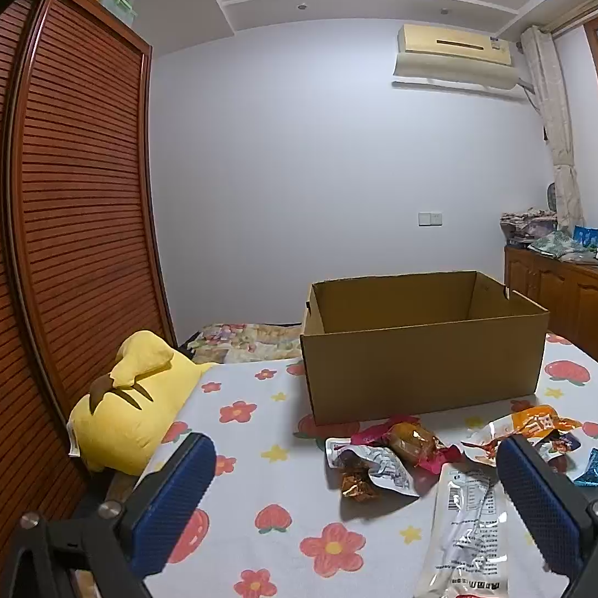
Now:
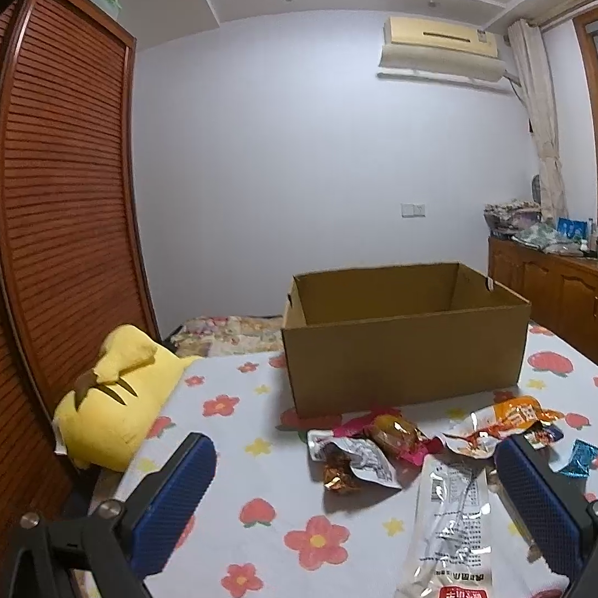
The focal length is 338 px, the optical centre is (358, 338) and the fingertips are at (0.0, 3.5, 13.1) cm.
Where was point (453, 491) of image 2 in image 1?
[471, 499]
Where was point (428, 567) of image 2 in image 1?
[444, 575]
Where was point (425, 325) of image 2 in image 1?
[445, 333]
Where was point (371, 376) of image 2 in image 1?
[390, 384]
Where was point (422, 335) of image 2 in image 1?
[442, 343]
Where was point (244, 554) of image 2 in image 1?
[259, 560]
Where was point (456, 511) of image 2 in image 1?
[473, 520]
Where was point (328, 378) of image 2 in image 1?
[346, 386]
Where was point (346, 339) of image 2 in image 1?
[365, 347]
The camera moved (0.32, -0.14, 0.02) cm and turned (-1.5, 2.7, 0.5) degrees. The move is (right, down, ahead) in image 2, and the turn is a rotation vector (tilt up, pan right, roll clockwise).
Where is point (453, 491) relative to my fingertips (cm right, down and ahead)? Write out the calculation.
In image 1: (471, 499)
Lens distortion: too large to triangulate
Estimated depth ≈ 26.8 cm
Right of the camera ≈ 8.4 cm
Down from the camera ≈ 13.5 cm
From the fingertips = (right, down, depth) - fingertips = (8.4, 13.5, 26.8) - (0.0, 3.5, 13.1) = (8.4, 10.0, 13.7) cm
Is that point where the fingertips would close? no
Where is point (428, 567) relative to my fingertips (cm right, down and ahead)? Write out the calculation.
In image 1: (444, 575)
Lens distortion: too large to triangulate
Estimated depth ≈ 20.4 cm
Right of the camera ≈ 5.2 cm
Down from the camera ≈ 16.9 cm
From the fingertips = (right, down, depth) - fingertips = (5.2, 16.9, 20.4) - (0.0, 3.5, 13.1) = (5.2, 13.4, 7.3) cm
Is that point where the fingertips would close? no
